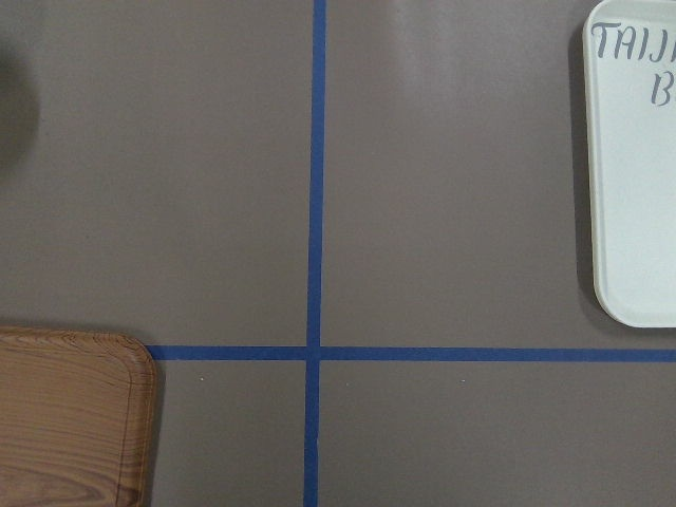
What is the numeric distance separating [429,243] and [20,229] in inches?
11.70

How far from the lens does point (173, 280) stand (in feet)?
1.17

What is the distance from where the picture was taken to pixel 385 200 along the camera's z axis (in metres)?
0.38

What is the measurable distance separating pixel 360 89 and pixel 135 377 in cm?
26.9

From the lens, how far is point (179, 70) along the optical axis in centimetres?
37.1

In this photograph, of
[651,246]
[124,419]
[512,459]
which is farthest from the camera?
[651,246]

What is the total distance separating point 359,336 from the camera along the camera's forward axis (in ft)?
1.19

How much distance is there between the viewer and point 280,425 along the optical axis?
35.2cm

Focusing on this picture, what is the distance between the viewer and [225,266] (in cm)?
36.0

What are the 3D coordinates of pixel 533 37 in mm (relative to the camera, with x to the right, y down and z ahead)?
(160, -179, 401)

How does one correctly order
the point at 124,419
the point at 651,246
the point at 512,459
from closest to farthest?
the point at 124,419
the point at 512,459
the point at 651,246

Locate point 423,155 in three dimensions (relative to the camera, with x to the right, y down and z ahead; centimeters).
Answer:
(6.6, -7.8, 38.3)

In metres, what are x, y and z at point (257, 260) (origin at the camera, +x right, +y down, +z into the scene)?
(-0.060, 0.003, 0.362)

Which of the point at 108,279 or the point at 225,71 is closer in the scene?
the point at 108,279

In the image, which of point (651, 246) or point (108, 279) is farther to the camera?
point (651, 246)

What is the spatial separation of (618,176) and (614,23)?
131 millimetres

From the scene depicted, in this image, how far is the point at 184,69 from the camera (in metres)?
0.37

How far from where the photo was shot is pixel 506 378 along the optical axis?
0.37 meters

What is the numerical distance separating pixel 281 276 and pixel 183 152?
0.385 ft

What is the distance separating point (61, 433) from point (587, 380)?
378mm

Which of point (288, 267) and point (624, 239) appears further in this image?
point (624, 239)

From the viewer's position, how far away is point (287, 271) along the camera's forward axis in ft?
1.19

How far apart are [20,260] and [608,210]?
443mm
